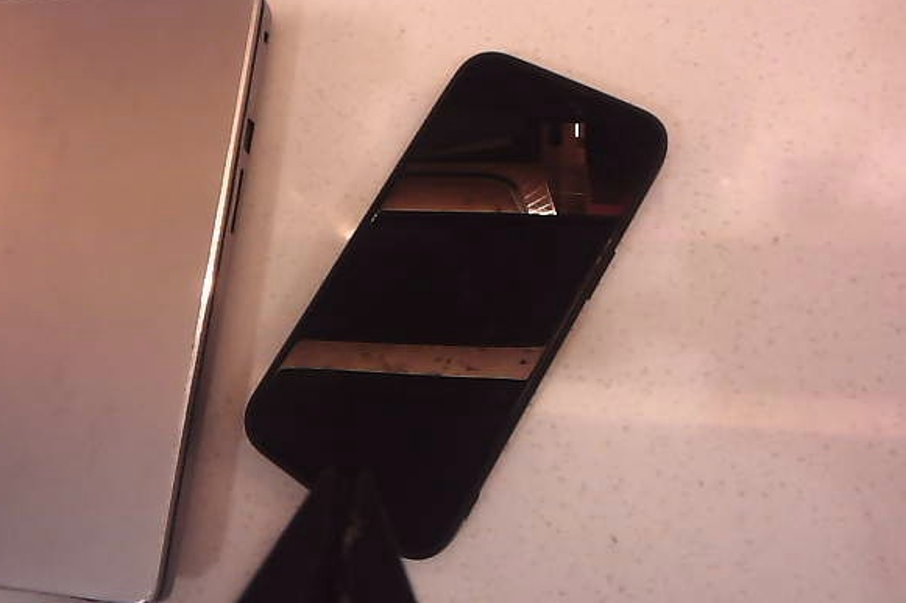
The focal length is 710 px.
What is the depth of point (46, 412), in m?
0.239
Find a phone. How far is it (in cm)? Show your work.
Position in the image: (453, 307)
Edges: (357, 228), (555, 352)
Size in pixels = sqrt((555 - 357)**2 + (352 - 228)**2) = 234 px
Physical size ~ 7.9 cm
Depth = focal length * physical size / size in pixels = 710 * 7.9 / 234 = 24.0 cm
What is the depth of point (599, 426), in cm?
21.8
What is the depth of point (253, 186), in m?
0.274
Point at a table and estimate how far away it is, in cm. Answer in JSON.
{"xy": [749, 323], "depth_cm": 21.9}
